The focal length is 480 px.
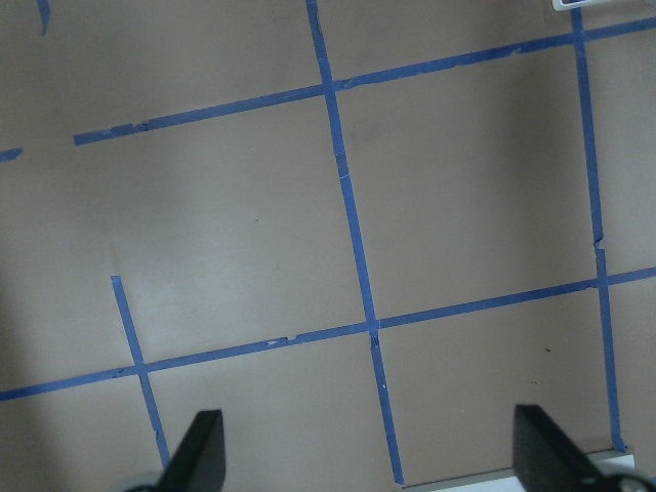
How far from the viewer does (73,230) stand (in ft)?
1.557

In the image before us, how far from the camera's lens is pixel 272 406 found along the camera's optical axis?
509mm

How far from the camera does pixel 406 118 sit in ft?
1.495

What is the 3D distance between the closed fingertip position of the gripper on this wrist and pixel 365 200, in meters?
0.327

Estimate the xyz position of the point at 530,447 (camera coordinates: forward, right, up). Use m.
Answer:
(0.132, 0.056, -0.056)

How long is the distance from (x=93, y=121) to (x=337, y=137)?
23.4 centimetres

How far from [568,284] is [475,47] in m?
0.252

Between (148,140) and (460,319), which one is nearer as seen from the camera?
(148,140)

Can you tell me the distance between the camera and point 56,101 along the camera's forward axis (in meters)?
0.453

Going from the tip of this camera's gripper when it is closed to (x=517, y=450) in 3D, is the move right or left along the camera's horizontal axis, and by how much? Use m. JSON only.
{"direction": "right", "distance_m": 0.044}

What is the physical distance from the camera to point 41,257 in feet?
1.574

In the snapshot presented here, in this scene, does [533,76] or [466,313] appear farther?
[466,313]

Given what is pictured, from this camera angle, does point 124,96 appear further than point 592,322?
No

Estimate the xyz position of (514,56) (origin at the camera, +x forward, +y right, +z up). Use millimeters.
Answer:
(445, 172, 177)

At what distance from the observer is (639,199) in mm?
469

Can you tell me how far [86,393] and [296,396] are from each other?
0.223 meters

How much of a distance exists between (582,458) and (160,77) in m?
0.453

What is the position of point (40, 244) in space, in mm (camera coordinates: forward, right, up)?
(477, -291, 2)

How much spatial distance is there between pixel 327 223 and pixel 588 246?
263mm

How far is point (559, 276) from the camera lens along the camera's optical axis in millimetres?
483

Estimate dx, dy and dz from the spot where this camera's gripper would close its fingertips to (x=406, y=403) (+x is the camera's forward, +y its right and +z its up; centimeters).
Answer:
(34.8, 6.9, -11.0)

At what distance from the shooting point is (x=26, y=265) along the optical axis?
48.1cm

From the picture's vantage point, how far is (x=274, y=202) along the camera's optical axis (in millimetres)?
470

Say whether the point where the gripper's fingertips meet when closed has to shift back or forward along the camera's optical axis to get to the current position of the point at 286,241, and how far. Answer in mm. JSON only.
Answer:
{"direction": "forward", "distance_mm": 317}

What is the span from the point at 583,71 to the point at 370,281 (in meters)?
0.284
